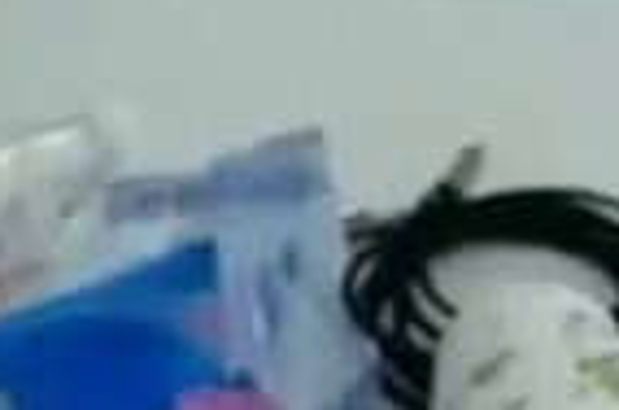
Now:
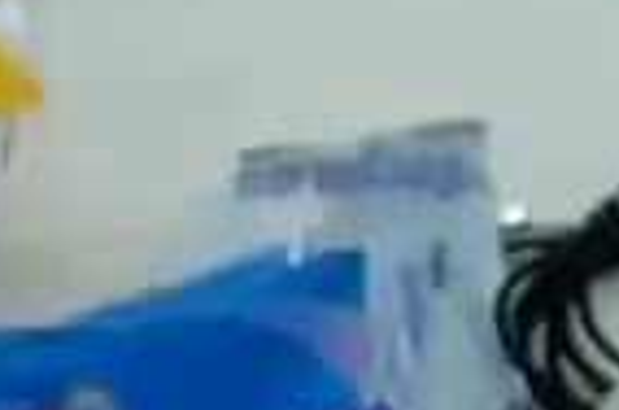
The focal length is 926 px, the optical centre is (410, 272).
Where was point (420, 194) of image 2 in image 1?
[269, 201]
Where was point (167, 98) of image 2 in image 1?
[36, 153]
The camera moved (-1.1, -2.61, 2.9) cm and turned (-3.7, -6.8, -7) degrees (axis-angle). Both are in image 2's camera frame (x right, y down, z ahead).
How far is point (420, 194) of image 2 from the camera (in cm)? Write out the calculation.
Match in image 1: (269, 201)
Lens distortion: small
Corrected for the turn = (269, 201) rotated by (3.7, 6.8, 7) degrees = (392, 132)
Parallax in y = 132 - 194 = -62 px
Pixels from centre = 132 - 272 = -140 px
Depth = (focal length × move down - pixels from centre × move ahead) / parallax = (926 × (-2.61) - (-140) × 2.9) / (-62) = (-2416.86 - (-406)) / (-62) = -2010.86 / (-62) = 32.4 cm
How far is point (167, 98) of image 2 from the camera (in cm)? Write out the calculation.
Match in image 1: (36, 153)
Lens distortion: too large to triangulate
Estimated depth ≈ 43.3 cm
